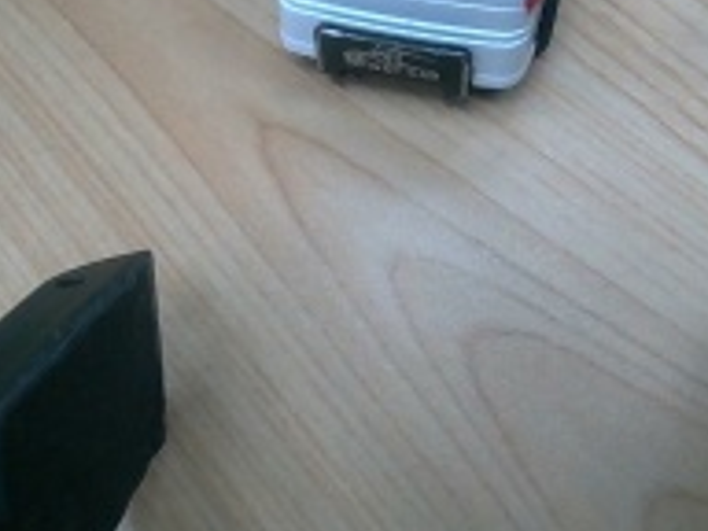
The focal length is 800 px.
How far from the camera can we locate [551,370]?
0.103 metres

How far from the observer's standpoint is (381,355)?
0.106 metres

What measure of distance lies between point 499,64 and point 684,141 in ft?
0.102

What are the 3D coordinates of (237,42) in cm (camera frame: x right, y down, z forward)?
(-1.9, -3.7, 13.2)

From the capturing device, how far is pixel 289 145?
12.2 cm

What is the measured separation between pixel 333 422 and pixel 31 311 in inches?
1.62

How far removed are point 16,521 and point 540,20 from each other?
97 millimetres

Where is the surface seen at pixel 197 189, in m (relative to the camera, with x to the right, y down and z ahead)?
(-0.023, -0.011, 0.119)

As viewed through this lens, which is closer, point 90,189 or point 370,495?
point 370,495

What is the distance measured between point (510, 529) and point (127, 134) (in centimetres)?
8.0

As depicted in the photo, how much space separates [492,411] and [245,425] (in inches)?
1.23

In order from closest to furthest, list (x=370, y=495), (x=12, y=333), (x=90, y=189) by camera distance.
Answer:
(x=12, y=333) < (x=370, y=495) < (x=90, y=189)

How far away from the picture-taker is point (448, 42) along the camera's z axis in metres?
0.114

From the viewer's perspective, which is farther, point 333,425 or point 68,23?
point 68,23

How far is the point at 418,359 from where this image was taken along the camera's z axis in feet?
0.344

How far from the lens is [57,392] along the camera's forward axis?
67mm

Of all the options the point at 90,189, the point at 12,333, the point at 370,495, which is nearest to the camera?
the point at 12,333

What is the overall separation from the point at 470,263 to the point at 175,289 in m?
0.041

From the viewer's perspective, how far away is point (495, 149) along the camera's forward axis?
120 millimetres

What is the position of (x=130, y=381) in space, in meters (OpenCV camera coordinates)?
(-0.022, 0.012, 0.082)

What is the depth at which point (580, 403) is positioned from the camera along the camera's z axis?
0.101 metres

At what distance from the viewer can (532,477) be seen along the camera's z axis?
97 millimetres

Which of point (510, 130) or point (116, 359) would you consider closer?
point (116, 359)
